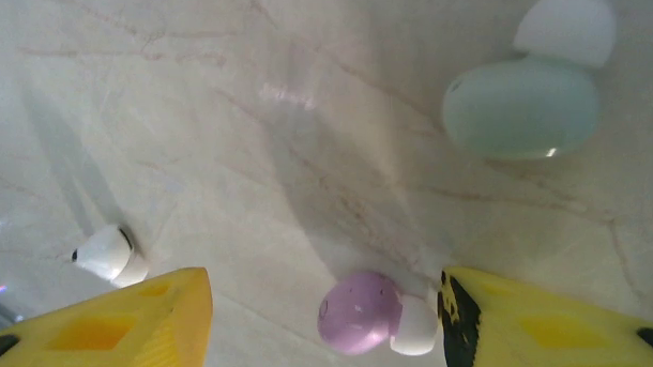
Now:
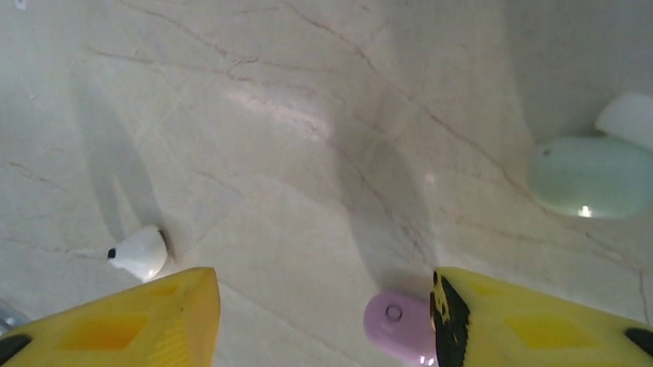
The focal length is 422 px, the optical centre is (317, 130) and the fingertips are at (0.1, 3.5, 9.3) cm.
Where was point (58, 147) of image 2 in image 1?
[23, 155]
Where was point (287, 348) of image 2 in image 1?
[262, 340]
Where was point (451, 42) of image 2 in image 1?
out of view
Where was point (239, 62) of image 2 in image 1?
[149, 39]
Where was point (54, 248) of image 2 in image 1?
[46, 255]
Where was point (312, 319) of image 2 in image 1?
[277, 308]
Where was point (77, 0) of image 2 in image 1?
[0, 1]
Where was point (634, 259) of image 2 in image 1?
[600, 208]
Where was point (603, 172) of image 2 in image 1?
[524, 99]
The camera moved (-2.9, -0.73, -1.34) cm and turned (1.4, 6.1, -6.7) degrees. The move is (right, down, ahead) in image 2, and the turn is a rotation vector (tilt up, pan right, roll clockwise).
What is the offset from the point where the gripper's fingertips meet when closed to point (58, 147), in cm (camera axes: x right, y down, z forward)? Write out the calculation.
Same point in image 1: (23, 155)
Lens distortion: small
With the camera's turn undone = (23, 155) rotated by (-1.4, -6.1, 6.7) degrees = (-51, 128)
Parallax in x = -51 − 58 = -109 px
Pixels from centre = -51 − 317 = -368 px
Depth = (focal length × move right − pixels from centre × move ahead) / parallax = (422 × (-2.9) − (-368) × (-1.34)) / (-109) = (-1223.8 − 493.12) / (-109) = -1716.92 / (-109) = 15.8 cm
Right of the camera = (x − centre x) × depth / focal length = (58 − 317) × 15.8 / 422 = -9.7 cm
Down from the camera = (y − centre y) × depth / focal length = (147 − 130) × 15.8 / 422 = 0.6 cm
From the fingertips = (right, down, depth) − fingertips = (-9.7, 0.6, 15.8) − (0.1, 3.5, 9.3) = (-9.8, -2.9, 6.5) cm
Between the fingers? no
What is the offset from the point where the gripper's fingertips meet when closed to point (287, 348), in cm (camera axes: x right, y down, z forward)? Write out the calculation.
Same point in image 1: (262, 340)
Lens distortion: small
With the camera's turn undone = (262, 340) rotated by (-1.4, -6.1, 6.7) degrees = (189, 347)
Parallax in x = 189 − 287 = -98 px
Pixels from centre = 189 − 317 = -128 px
Depth = (focal length × move right − pixels from centre × move ahead) / parallax = (422 × (-2.9) − (-128) × (-1.34)) / (-98) = (-1223.8 − 171.52) / (-98) = -1395.32 / (-98) = 14.2 cm
Right of the camera = (x − centre x) × depth / focal length = (287 − 317) × 14.2 / 422 = -1.0 cm
Down from the camera = (y − centre y) × depth / focal length = (348 − 130) × 14.2 / 422 = 7.3 cm
From the fingertips = (right, down, depth) − fingertips = (-1.0, 7.3, 14.2) − (0.1, 3.5, 9.3) = (-1.1, 3.8, 4.9) cm
Between the fingers? no
